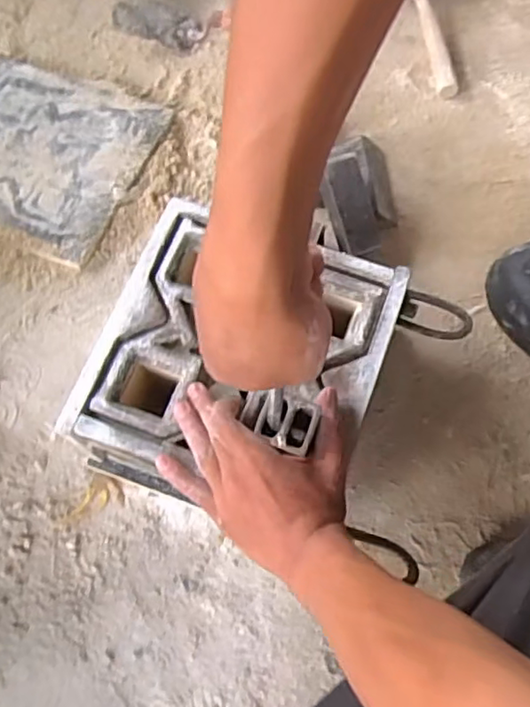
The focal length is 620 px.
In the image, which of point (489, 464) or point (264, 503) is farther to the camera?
point (489, 464)

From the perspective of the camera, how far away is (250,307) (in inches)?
9.11

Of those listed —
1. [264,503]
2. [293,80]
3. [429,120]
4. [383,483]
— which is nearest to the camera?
[293,80]

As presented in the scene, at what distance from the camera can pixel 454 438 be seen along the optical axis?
2.074ft

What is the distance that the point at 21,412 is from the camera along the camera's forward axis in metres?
0.632

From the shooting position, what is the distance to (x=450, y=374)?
2.157ft

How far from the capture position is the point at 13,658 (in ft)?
1.817

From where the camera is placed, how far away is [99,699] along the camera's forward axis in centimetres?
54.5

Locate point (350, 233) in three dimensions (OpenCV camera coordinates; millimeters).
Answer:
(92, -129, 667)

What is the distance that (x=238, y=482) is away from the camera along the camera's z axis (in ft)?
1.439

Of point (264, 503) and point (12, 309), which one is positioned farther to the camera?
point (12, 309)

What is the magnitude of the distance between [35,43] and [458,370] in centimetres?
69.8

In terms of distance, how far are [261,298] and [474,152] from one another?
25.43 inches

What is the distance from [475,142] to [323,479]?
53.8 centimetres

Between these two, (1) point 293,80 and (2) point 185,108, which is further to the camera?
(2) point 185,108

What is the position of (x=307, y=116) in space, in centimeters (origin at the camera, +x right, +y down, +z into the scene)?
(1.3, -7.4, 19.4)

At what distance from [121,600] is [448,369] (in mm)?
402

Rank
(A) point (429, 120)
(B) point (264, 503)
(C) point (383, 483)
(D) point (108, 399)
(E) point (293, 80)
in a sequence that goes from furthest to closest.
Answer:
(A) point (429, 120)
(C) point (383, 483)
(D) point (108, 399)
(B) point (264, 503)
(E) point (293, 80)

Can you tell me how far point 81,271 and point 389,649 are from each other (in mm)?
550

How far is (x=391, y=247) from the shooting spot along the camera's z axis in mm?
705

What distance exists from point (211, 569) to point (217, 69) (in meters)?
0.628

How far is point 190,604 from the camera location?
571mm

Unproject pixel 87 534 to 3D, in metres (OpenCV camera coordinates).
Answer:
(-0.171, 0.174, 0.594)
